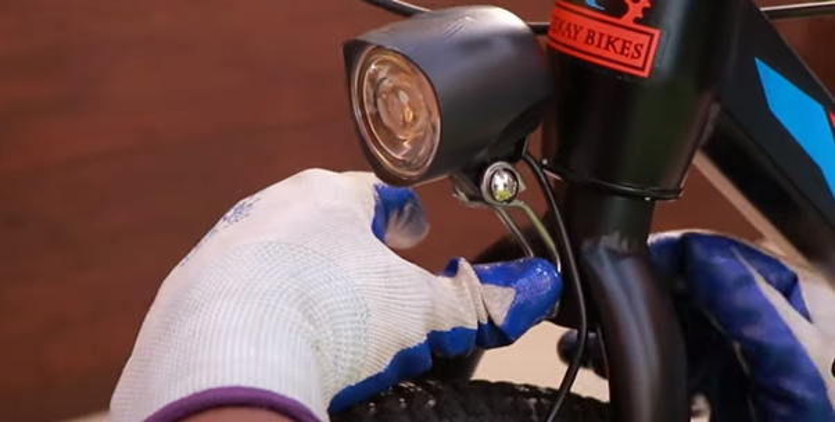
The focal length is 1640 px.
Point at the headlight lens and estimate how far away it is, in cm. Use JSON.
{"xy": [396, 111], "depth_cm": 61.3}
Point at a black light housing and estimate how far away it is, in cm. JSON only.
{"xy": [445, 92], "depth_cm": 58.0}
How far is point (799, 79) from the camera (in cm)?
64.9
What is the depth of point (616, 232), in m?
0.63
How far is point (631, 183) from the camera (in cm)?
62.3
